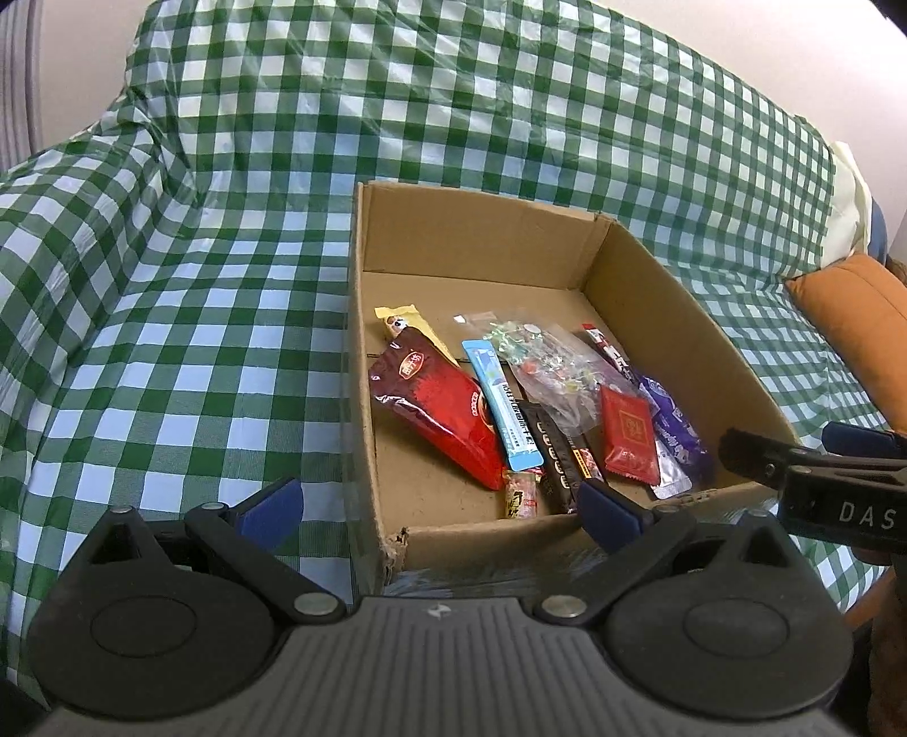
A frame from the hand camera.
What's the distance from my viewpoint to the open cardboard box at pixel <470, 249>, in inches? 16.9 in
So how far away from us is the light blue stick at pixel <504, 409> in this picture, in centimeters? 29.4 cm
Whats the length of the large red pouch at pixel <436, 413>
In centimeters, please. 10.1 cm
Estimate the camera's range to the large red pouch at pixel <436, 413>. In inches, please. 10.4 in
